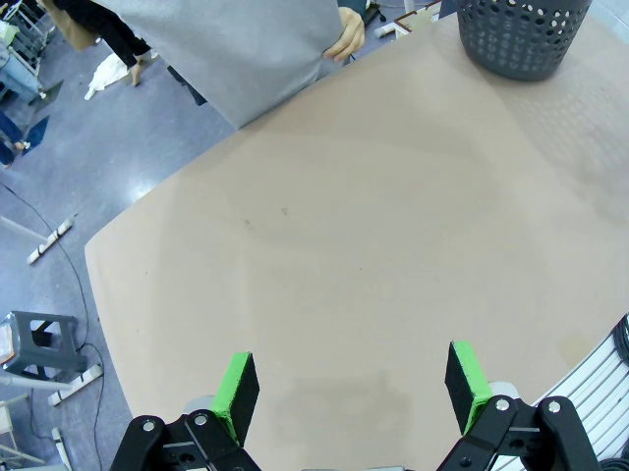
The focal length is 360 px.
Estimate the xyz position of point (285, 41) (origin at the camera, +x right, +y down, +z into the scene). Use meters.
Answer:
(-0.041, -0.294, 0.468)

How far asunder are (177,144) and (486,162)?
5.518ft

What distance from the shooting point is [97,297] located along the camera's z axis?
53.8 centimetres

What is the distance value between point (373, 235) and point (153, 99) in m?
2.04

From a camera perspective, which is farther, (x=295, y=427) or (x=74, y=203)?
(x=74, y=203)

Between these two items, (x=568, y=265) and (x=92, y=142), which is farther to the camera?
(x=92, y=142)

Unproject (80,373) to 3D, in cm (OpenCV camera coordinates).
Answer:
(-121.0, 69.0, 146.9)

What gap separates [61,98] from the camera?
234.9cm

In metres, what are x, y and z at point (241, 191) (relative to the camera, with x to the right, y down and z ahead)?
(-0.110, -0.074, 0.529)

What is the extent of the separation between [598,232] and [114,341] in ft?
2.47

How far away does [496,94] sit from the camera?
48.2 cm

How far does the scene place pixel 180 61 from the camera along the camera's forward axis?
429 mm

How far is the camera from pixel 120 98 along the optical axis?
206.2 cm

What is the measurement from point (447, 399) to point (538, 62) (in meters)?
0.50

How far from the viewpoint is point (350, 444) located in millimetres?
381

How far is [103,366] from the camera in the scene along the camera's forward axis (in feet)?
4.77

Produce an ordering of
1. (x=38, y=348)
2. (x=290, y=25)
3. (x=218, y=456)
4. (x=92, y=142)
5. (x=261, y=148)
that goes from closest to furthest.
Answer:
(x=218, y=456), (x=290, y=25), (x=261, y=148), (x=38, y=348), (x=92, y=142)

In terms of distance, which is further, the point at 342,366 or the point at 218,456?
the point at 342,366

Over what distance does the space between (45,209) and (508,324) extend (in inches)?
101.89

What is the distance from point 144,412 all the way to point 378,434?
343 millimetres

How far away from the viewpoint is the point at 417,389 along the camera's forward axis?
38.5cm

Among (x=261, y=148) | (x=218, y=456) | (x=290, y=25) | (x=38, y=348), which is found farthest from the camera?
(x=38, y=348)

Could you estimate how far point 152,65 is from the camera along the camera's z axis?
6.877 feet
